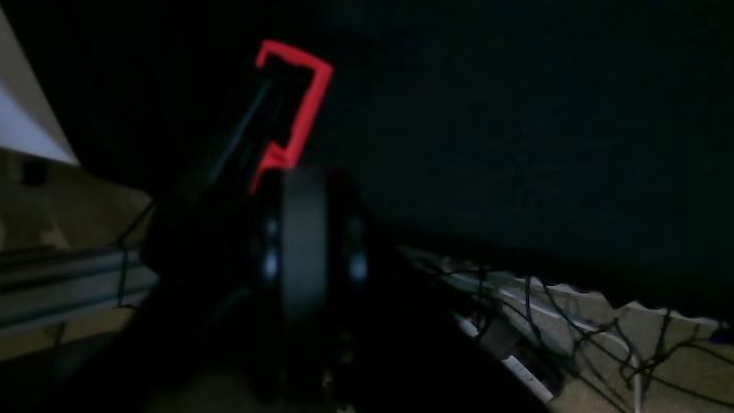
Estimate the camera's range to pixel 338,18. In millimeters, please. approx. 206 millimeters
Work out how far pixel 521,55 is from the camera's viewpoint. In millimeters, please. approx. 184 millimeters
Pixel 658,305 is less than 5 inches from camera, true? no
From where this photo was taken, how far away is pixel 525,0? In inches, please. approx. 7.2 inches
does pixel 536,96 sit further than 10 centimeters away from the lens yes
